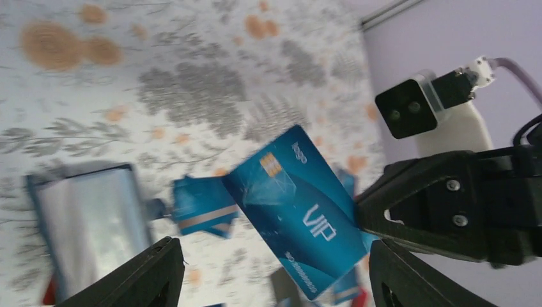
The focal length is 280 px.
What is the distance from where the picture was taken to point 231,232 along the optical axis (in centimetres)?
35.1

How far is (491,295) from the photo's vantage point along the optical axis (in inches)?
23.40

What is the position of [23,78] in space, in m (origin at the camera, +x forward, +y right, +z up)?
(0.236, -0.214, 0.064)

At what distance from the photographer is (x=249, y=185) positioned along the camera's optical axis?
0.15 m

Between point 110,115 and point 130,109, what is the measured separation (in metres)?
0.02

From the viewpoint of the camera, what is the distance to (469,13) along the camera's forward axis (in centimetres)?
60.5

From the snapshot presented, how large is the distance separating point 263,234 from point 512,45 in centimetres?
68.8

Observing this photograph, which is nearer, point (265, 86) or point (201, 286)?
point (201, 286)

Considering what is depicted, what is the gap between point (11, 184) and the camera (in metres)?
0.22

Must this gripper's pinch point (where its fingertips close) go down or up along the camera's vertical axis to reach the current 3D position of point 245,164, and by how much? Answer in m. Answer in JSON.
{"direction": "up", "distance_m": 0.028}

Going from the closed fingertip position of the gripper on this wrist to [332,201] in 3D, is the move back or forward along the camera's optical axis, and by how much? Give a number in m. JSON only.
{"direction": "forward", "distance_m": 0.059}

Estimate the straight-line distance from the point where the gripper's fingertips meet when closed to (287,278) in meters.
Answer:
0.34

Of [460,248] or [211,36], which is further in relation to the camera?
[211,36]

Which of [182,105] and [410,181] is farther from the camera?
[182,105]

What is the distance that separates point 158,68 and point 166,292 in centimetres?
29.2

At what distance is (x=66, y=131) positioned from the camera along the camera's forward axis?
0.25 m

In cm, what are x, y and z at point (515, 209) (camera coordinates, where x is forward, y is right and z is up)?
(15.7, 14.0, -3.3)

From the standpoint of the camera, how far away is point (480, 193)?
0.17m

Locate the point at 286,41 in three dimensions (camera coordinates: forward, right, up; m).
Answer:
(0.495, 0.026, 0.199)

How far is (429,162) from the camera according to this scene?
0.17 metres

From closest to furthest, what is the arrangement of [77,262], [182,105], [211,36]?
[77,262] → [182,105] → [211,36]

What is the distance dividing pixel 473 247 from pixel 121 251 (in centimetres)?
27.1

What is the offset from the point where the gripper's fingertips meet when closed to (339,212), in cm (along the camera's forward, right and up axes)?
(5.9, 3.5, 0.1)

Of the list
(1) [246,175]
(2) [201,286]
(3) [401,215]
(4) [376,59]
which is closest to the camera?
(1) [246,175]

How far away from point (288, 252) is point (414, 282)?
87 millimetres

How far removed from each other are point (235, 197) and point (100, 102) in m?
0.21

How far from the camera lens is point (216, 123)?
36.4 cm
